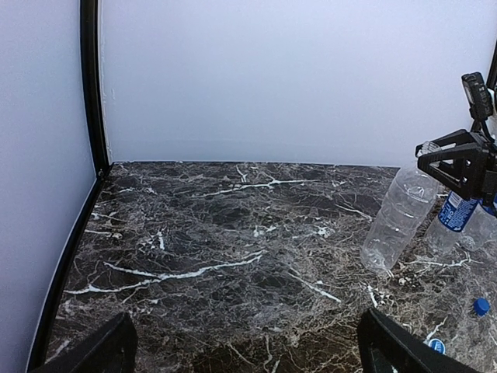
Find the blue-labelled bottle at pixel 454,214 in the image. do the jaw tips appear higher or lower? The jaw tips are lower in the image.
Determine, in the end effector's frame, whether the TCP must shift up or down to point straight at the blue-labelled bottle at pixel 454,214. Go down.
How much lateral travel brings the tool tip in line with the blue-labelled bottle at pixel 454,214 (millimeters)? From here, 358 millimeters to the right.
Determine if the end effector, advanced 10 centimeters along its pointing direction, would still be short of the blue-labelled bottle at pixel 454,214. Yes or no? Yes.
